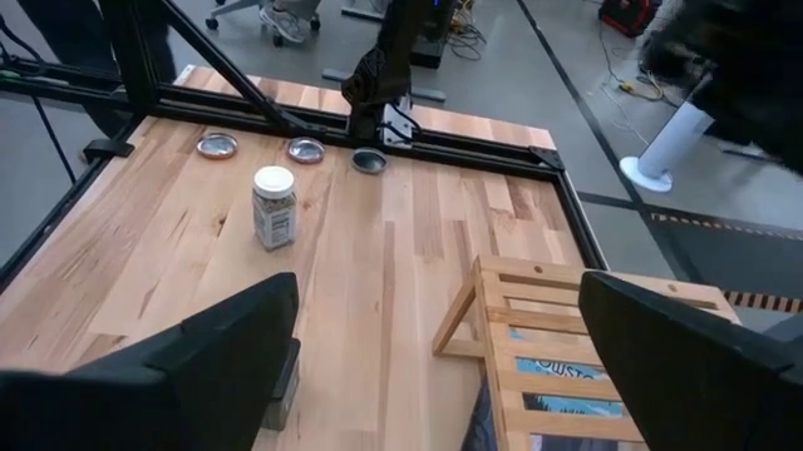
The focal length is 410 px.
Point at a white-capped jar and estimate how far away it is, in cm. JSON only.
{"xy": [274, 181], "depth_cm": 47.3}
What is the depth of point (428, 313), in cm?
51.7
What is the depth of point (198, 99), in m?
0.70
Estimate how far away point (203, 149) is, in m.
0.63
